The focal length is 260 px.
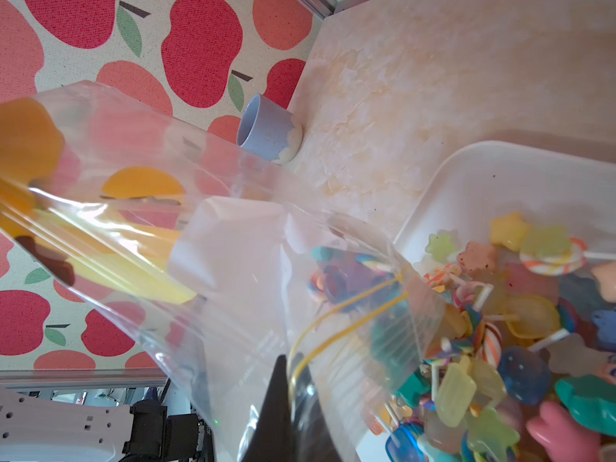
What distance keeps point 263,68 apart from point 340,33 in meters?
0.179

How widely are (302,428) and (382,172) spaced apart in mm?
263

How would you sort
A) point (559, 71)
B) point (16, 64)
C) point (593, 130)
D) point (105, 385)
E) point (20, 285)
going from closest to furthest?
point (593, 130) < point (559, 71) < point (16, 64) < point (20, 285) < point (105, 385)

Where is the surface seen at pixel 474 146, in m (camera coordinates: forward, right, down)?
(0.215, 0.131, -0.063)

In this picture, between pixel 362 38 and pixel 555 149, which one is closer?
pixel 555 149

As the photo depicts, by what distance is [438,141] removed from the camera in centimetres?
24.9

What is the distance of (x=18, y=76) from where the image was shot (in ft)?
1.242

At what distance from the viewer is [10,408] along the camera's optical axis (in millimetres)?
273

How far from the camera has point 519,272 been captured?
0.164 m

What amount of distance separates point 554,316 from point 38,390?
1.001m

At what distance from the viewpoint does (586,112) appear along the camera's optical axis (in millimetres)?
174

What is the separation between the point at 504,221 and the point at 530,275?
37 mm

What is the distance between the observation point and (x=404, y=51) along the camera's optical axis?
31.3 centimetres

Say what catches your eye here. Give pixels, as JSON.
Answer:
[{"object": "bag", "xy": [196, 239]}]

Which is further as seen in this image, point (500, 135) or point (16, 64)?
point (16, 64)

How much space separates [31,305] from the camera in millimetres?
548

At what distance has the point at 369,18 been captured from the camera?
38.5cm

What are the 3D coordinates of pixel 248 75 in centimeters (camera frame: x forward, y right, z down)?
(52.8, -12.6, -30.6)
